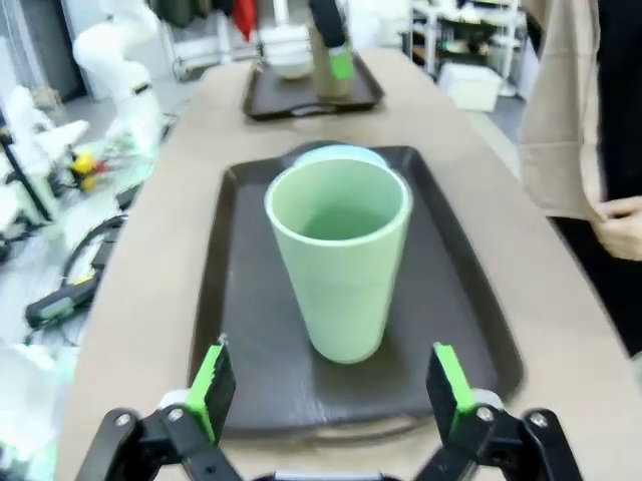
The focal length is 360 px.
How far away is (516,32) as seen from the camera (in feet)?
8.06

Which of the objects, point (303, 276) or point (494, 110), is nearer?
point (303, 276)

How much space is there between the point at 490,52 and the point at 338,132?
9.869 feet

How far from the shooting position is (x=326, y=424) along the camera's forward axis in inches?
10.69

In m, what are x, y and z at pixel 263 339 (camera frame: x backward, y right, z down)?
(-0.333, -0.059, 0.085)

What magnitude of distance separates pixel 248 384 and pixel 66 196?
34.32 inches

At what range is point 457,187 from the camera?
48.2cm

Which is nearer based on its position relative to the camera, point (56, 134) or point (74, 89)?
point (56, 134)

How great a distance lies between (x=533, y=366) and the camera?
0.29m

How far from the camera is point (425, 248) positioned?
1.321ft

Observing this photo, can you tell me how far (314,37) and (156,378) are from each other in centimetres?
63.3

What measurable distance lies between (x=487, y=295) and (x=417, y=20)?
142.01 inches

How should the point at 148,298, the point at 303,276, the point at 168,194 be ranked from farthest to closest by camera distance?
the point at 168,194, the point at 148,298, the point at 303,276

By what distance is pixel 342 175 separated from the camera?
26.4 centimetres

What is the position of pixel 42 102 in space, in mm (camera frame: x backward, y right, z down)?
(-2412, -2590, -1337)

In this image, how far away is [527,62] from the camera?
2378 millimetres

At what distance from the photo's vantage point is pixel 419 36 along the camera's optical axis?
3.12 metres
